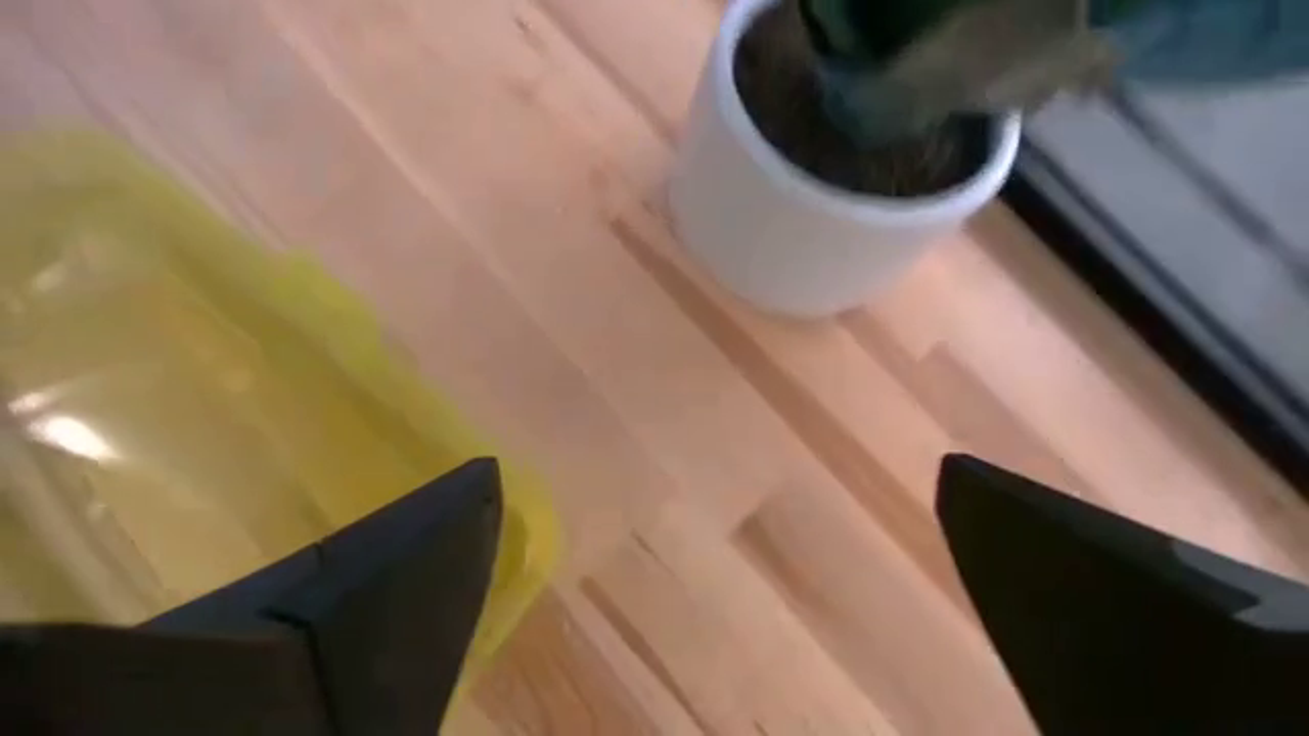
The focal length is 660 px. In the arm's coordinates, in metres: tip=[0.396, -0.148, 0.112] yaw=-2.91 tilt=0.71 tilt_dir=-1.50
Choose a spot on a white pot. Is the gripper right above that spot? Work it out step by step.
White pot: at (802, 244)
Where the gripper would land: (650, 543)
Gap right in the picture: about 0.041 m
Gap up in the picture: about 0.085 m
Picture right, in the arm's axes = (cos(yaw), sin(yaw)) = (cos(-2.91), sin(-2.91)) = (-0.973, -0.230)
Picture up, in the arm's axes = (-sin(yaw), cos(yaw)) = (0.230, -0.973)
Move = gap right * picture right + gap up * picture up = 0.041 * (-0.973, -0.230) + 0.085 * (0.230, -0.973) = (-0.020, -0.092) m
Goal = tip + move = (0.396, -0.148) + (-0.020, -0.092) = (0.376, -0.240) m
Distance to move = sqrt((-0.020)^2 + (-0.092)^2) = 0.094 m
Lined up (within 0.02 m)? 0.094 >= 0.02, so no
